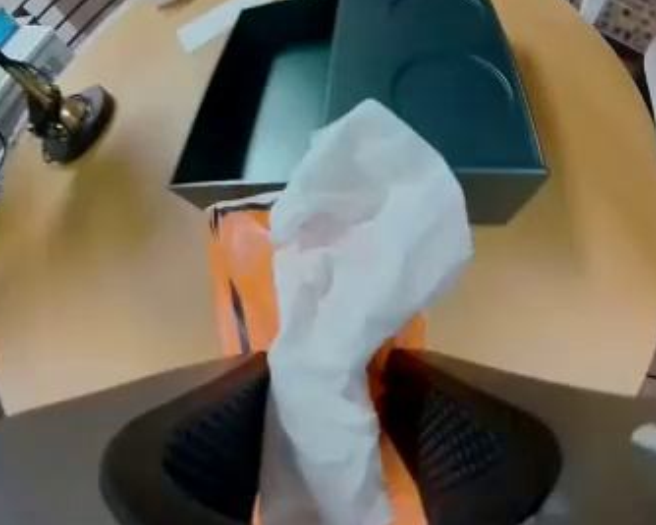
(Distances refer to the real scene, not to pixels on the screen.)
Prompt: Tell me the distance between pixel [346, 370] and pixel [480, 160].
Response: 12.9 centimetres

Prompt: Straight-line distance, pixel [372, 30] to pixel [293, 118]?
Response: 10.3 centimetres

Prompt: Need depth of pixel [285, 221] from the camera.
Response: 8.8 centimetres

